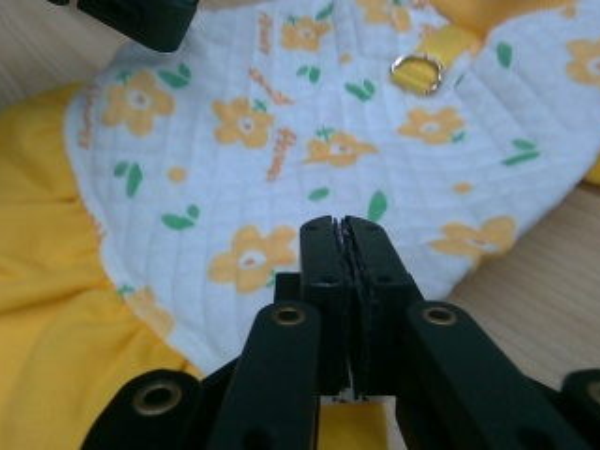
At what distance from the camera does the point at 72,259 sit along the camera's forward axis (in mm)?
158

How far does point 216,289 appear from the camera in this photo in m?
0.131

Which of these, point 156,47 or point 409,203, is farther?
point 156,47

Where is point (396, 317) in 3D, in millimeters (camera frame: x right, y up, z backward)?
(18, -18, -77)

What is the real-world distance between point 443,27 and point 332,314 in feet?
0.609

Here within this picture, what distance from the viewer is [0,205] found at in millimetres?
172

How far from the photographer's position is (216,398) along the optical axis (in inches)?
2.52

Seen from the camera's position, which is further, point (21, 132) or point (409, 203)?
point (21, 132)

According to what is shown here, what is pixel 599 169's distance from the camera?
15.6 cm

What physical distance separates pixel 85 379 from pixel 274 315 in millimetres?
85

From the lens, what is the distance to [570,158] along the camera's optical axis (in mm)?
144

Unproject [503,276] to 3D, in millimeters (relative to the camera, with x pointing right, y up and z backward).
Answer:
(72, -18, -143)

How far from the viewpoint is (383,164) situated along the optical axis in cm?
15.9

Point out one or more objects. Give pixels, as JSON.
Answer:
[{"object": "ring", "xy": [417, 70]}]

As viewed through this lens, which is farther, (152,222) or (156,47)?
(156,47)

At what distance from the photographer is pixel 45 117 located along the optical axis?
20.2cm

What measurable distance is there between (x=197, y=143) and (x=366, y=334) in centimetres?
12.7

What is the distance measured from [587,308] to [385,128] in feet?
0.333
